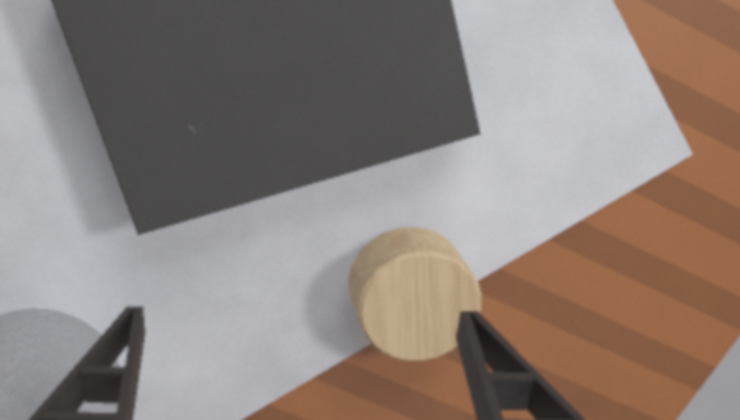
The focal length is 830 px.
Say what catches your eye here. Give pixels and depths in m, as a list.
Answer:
- cylinder (411, 292): 0.303 m
- box (270, 49): 0.258 m

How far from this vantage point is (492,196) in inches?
12.59

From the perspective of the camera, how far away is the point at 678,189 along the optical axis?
33.6 centimetres

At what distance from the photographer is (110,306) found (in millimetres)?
307

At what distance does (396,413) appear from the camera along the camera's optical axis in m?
0.353

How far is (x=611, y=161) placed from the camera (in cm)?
32.3

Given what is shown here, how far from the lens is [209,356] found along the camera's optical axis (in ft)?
1.064

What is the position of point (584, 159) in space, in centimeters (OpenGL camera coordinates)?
(7.6, 1.9, -32.1)

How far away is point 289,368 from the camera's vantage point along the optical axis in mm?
333

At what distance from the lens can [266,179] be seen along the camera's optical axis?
0.905ft
